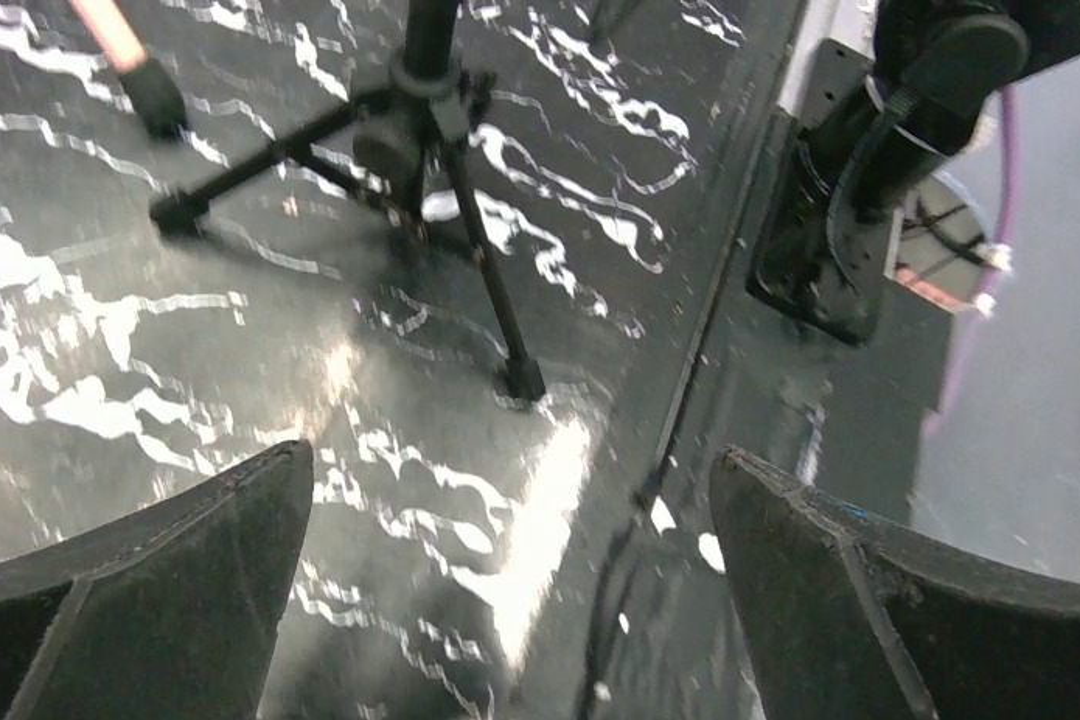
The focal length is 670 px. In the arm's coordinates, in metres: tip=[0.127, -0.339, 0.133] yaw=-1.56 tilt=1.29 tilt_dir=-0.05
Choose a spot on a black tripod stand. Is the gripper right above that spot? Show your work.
Black tripod stand: pixel (414, 108)
Going straight down, the gripper lands at: (444, 547)
Gap right in the image ~ -0.027 m
Gap up in the image ~ 0.121 m
Image right, in the arm's axes = (cos(yaw), sin(yaw)) = (cos(-1.56), sin(-1.56)) = (0.011, -1.000)
Image up, in the arm's axes = (-sin(yaw), cos(yaw)) = (1.000, 0.011)
Move = gap right * image right + gap up * image up = -0.027 * (0.011, -1.000) + 0.121 * (1.000, 0.011) = (0.121, 0.028) m
Target = tip + move = (0.127, -0.339) + (0.121, 0.028) = (0.248, -0.311) m
Length of the move = sqrt(0.121**2 + 0.028**2) = 0.124 m
Lined up (within 0.02 m)? 0.124 >= 0.02, so no
